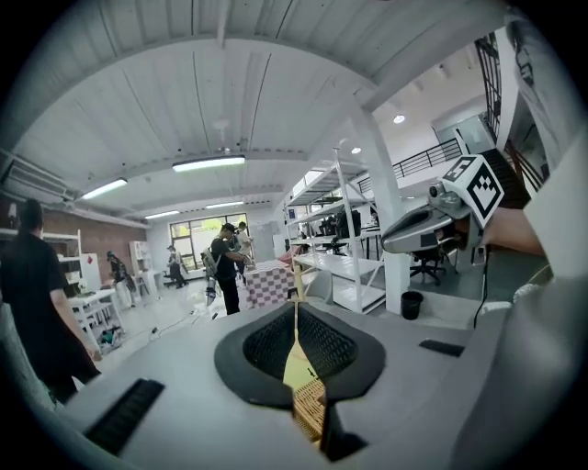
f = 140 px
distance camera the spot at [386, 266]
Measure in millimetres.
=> 1478 millimetres
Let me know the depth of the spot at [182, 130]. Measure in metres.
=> 1.380 metres
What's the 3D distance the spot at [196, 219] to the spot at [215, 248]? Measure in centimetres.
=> 406.5 centimetres
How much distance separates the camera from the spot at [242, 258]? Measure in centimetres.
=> 183.5 centimetres
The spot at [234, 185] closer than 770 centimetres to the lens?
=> yes
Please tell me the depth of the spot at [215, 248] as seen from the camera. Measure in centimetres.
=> 172.7 centimetres
